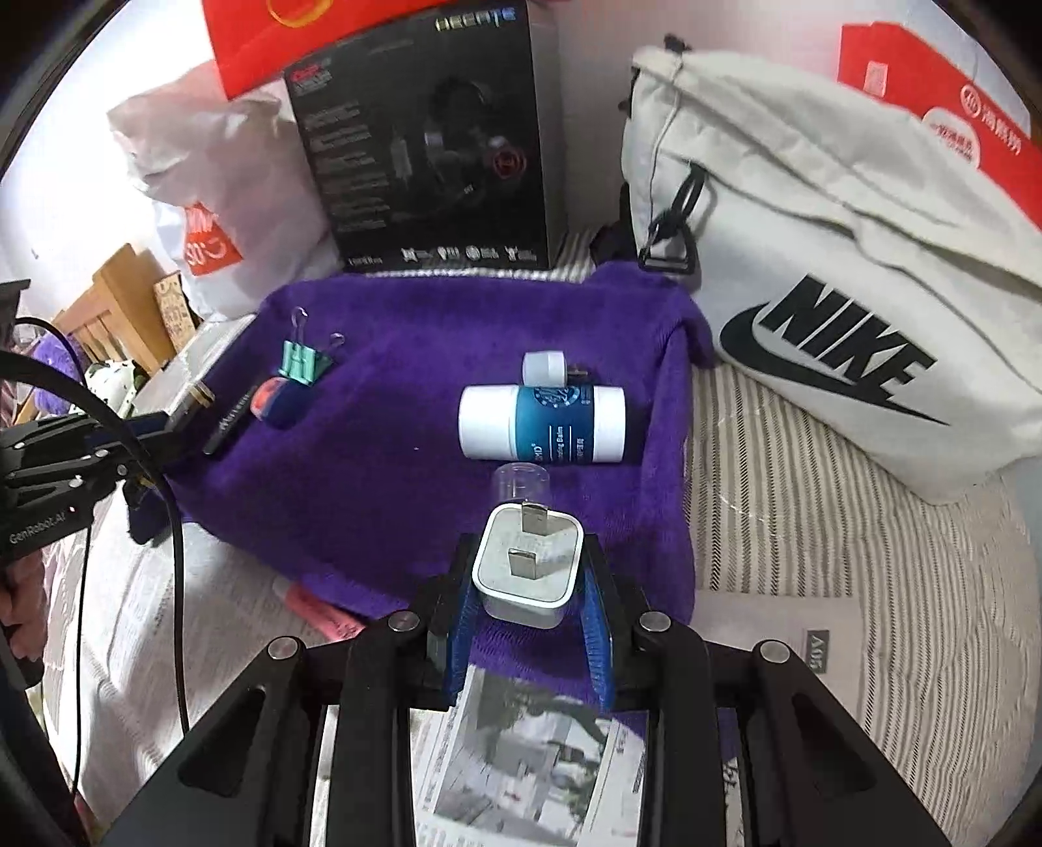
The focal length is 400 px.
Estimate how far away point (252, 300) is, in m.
0.324
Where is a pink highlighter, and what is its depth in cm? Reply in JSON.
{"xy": [327, 619], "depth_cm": 15.2}
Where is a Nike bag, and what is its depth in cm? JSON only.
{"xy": [819, 295], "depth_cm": 14.6}
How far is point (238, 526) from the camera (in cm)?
16.4
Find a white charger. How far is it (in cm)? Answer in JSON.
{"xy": [526, 565], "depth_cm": 9.9}
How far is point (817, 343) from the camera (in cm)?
16.1
